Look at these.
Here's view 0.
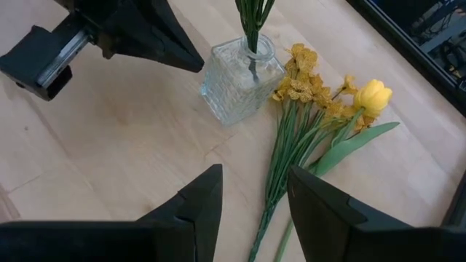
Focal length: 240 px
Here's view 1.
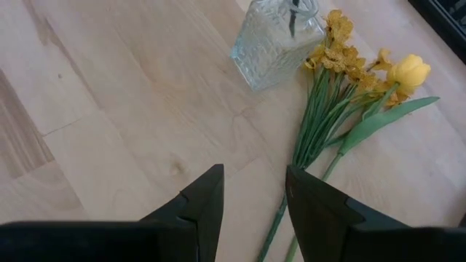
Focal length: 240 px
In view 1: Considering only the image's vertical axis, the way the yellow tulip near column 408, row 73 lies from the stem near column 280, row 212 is up.
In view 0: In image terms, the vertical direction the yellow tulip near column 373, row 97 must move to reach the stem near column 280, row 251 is down.
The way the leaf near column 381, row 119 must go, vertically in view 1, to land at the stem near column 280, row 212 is down.
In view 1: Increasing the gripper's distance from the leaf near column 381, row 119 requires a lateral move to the left.
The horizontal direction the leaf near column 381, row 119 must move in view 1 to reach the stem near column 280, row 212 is left.
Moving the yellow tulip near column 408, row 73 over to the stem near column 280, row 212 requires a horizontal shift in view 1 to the left.
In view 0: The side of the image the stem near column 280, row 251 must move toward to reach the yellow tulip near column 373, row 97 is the right.
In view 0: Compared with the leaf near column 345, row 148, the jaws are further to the left in the image.
